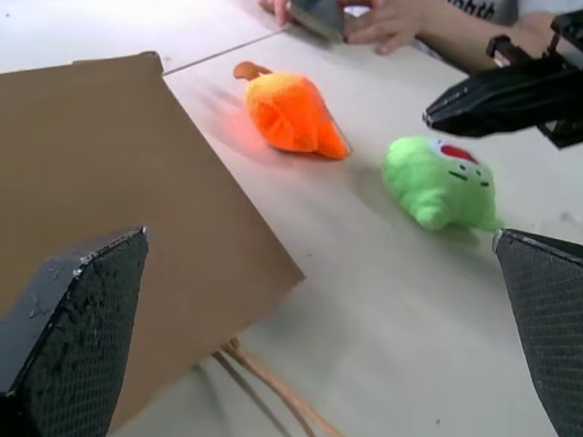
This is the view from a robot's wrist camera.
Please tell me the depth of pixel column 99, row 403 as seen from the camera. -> about 7.5 cm
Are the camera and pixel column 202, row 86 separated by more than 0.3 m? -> yes
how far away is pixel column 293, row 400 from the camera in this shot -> about 22.6 cm
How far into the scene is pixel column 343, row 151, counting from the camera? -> about 40.5 cm
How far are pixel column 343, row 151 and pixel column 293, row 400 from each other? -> about 22.7 cm
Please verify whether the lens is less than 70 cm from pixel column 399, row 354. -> yes
